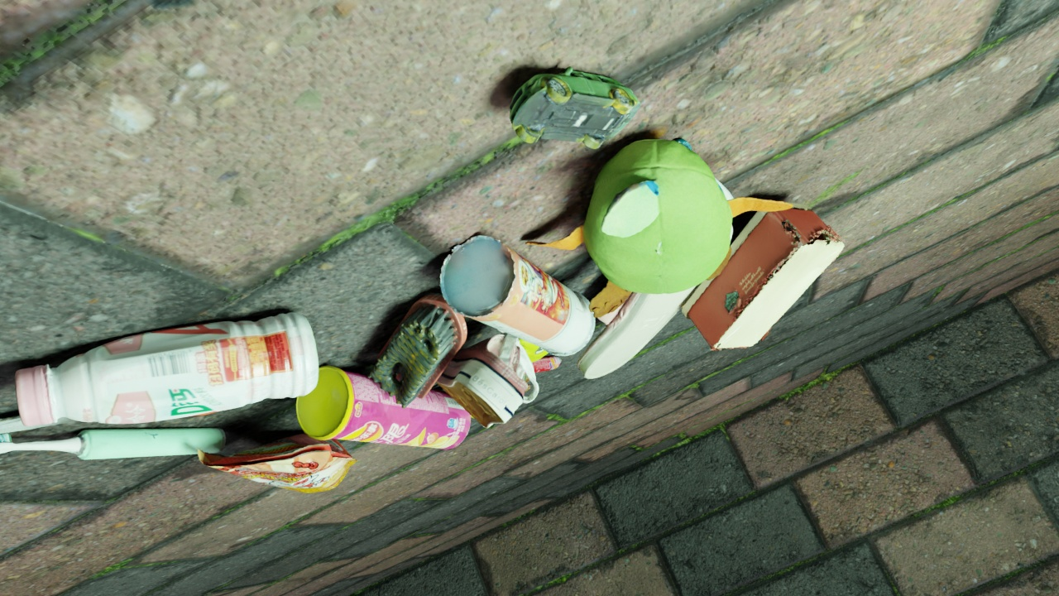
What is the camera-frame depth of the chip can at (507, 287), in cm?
70.7
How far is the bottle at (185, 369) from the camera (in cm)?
56.3
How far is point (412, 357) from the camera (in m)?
0.692
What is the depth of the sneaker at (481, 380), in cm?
78.2
